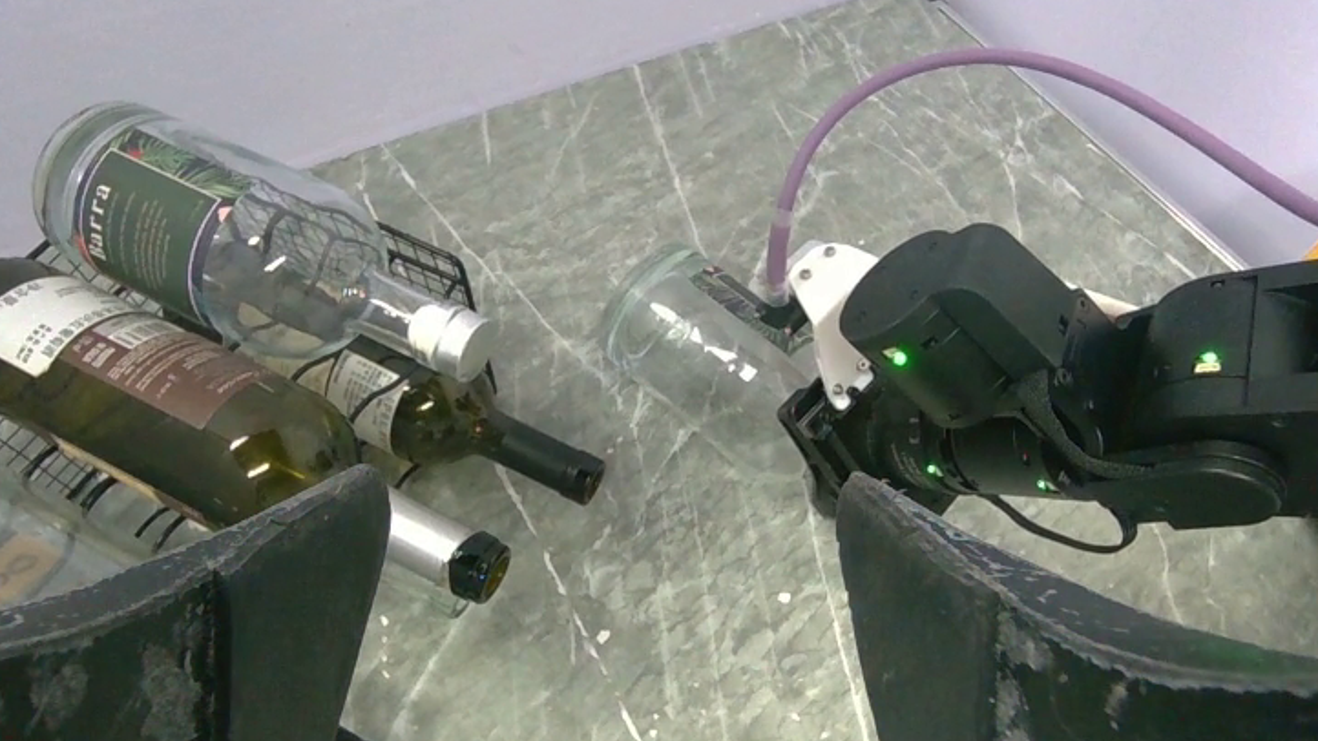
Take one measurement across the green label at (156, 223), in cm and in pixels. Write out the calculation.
Physical span ≈ 7.2 cm
Edge pixels: (130, 286), (187, 150)
Span in pixels = √((187 - 130)² + (286 - 150)²) = 147 px
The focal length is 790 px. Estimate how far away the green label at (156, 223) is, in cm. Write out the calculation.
Distance = focal length · physical span / span in pixels = 790 · 7.2 / 147 = 38.7 cm
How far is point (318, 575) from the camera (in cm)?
11.4
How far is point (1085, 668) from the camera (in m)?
0.068
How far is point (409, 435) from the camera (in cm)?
45.9
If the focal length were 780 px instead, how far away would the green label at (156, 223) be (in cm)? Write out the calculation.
Distance = focal length · physical span / span in pixels = 780 · 7.2 / 147 = 38.2 cm
